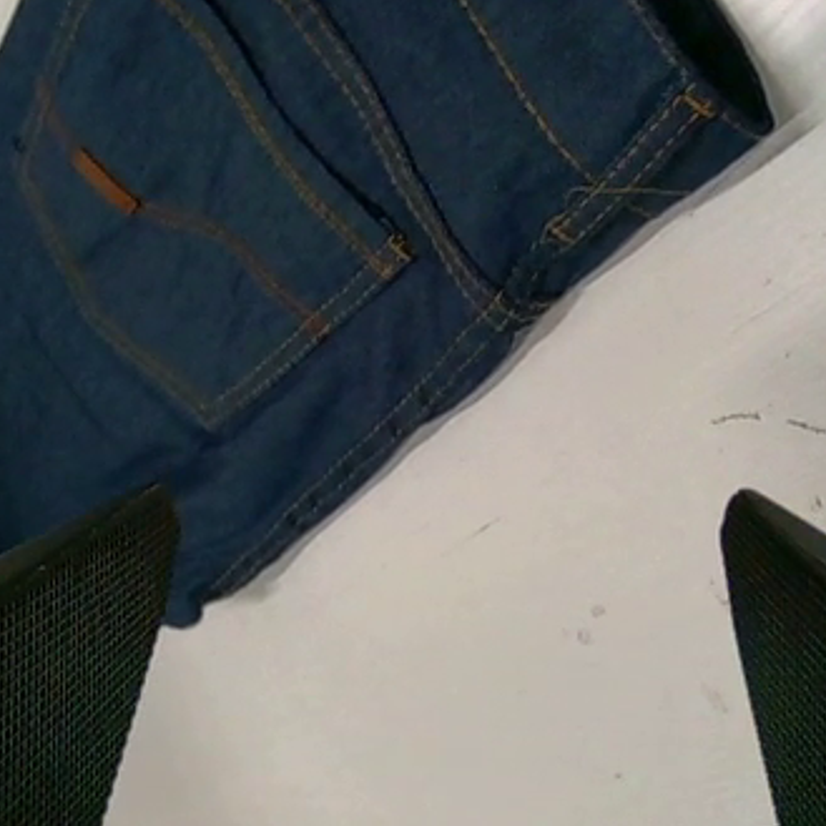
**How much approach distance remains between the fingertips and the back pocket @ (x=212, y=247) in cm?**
About 18.8 cm

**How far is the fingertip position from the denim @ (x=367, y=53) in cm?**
About 18.3 cm

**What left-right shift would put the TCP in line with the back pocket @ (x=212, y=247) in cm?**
Left by 9.7 cm

